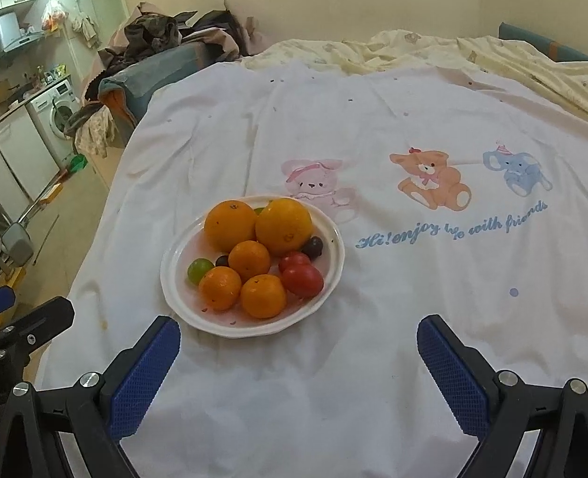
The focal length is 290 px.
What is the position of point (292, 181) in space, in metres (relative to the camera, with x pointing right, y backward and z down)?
(-0.003, -0.406, -0.081)

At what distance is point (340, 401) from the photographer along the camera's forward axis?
0.201 metres

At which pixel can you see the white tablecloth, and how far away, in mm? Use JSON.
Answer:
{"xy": [404, 121], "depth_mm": 476}

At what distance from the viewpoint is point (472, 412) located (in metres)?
0.061

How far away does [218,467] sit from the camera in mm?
165

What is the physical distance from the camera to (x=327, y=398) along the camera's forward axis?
0.674 feet

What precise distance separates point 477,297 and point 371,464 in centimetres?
18.1

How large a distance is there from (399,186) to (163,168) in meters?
0.374

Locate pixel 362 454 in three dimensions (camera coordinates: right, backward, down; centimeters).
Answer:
(4.7, -15.6, 14.9)

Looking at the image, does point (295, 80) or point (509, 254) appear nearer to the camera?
point (509, 254)

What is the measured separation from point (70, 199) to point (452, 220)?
2.216m

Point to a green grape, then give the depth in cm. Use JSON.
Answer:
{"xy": [200, 270], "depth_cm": 29.2}

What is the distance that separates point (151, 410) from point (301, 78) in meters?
0.742

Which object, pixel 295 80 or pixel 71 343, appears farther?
pixel 295 80

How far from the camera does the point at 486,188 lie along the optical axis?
1.075 ft

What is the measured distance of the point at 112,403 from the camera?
5.9cm

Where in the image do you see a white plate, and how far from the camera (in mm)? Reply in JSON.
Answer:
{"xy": [174, 271], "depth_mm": 300}

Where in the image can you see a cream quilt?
(568, 79)

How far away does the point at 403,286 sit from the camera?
0.856 ft

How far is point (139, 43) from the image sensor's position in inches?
25.30
